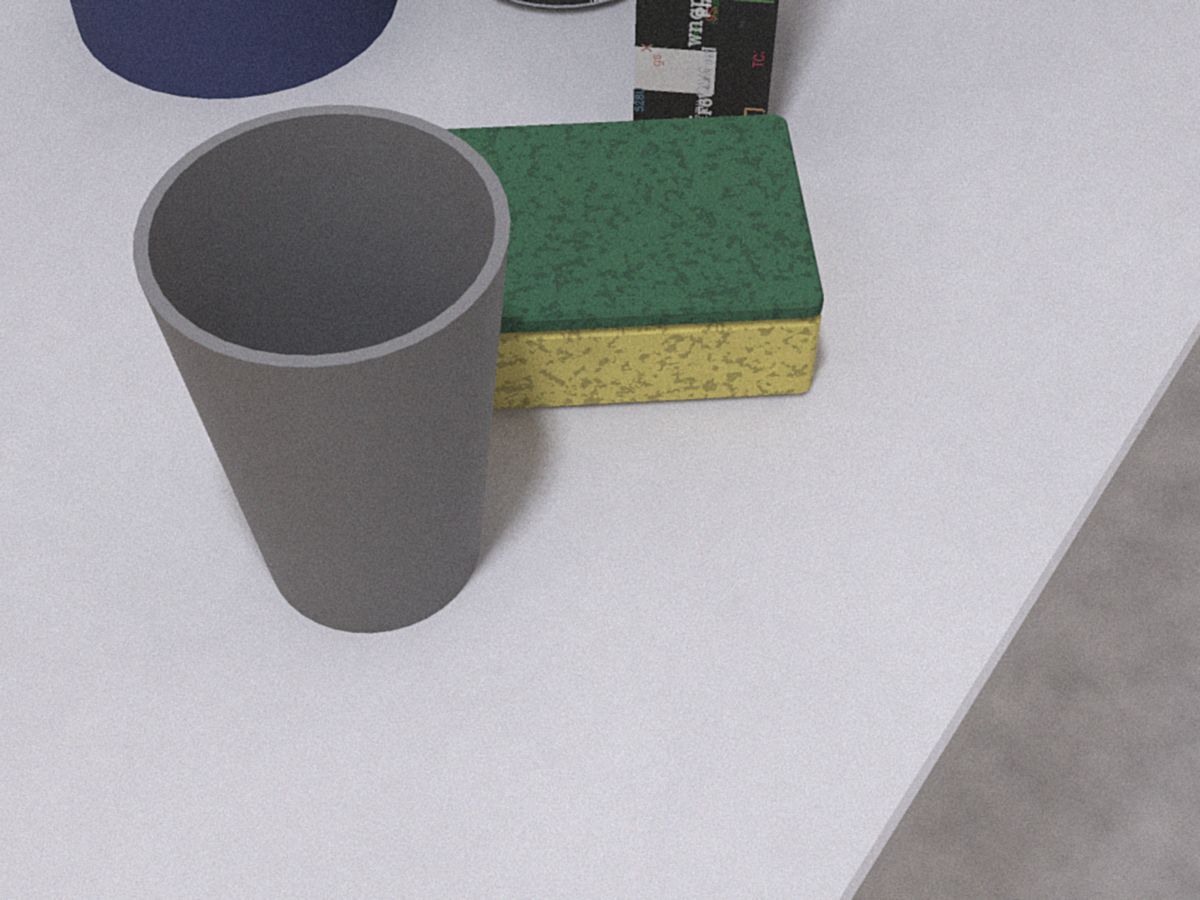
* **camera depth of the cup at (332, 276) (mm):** 407
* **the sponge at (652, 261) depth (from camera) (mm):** 451
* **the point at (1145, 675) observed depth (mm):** 1484
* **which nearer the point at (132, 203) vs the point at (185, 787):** point at (185, 787)
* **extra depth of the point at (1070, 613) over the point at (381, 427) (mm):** 1173
